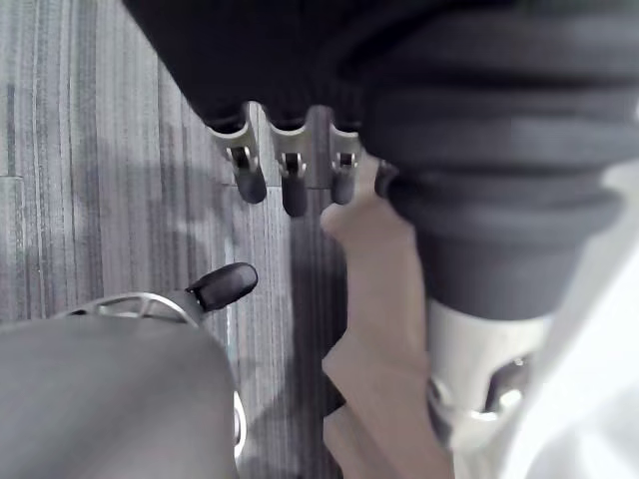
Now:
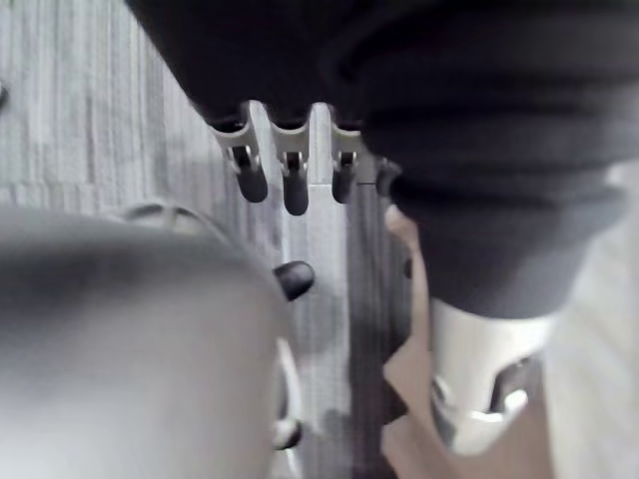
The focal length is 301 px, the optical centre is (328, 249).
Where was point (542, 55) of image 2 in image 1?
on the gripper
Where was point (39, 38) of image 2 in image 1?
out of view
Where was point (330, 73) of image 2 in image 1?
on the gripper
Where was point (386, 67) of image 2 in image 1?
on the gripper
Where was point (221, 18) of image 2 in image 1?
on the gripper
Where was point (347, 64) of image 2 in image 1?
on the gripper
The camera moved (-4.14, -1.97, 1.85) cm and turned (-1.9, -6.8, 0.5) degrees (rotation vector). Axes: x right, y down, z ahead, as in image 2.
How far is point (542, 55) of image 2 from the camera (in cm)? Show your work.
In image 1: it moves with the camera, so can't triangulate
Depth ~ 4.4 cm
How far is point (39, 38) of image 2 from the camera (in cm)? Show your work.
In image 1: out of view, so can't triangulate
Depth ~ 52.2 cm
